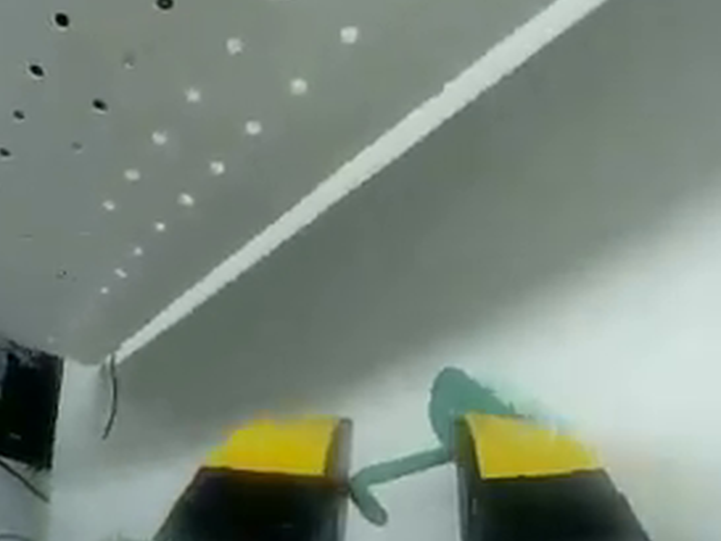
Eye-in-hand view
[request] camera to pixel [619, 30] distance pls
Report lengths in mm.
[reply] 147
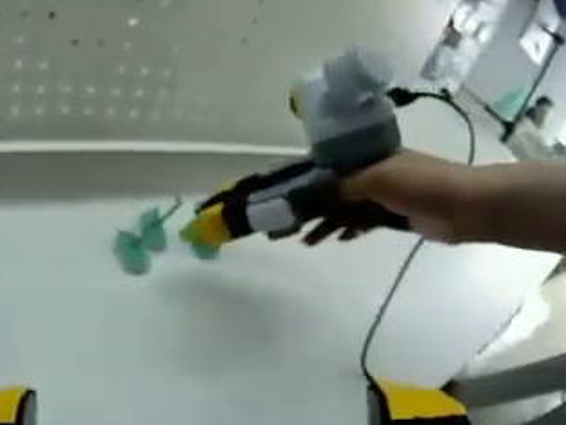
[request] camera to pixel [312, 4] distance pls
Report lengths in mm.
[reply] 398
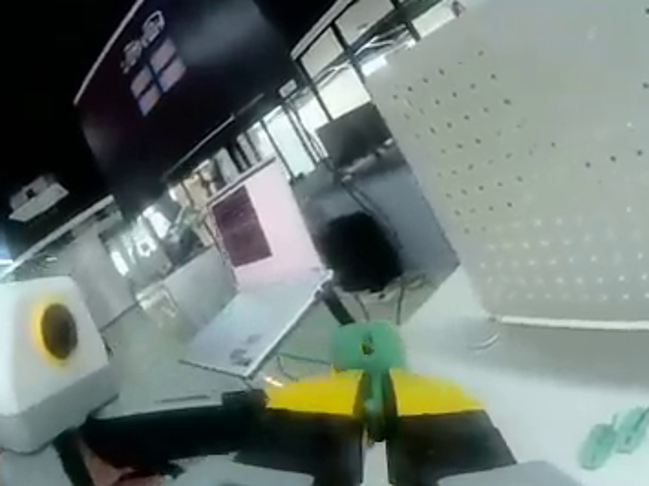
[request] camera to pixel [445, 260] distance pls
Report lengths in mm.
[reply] 2722
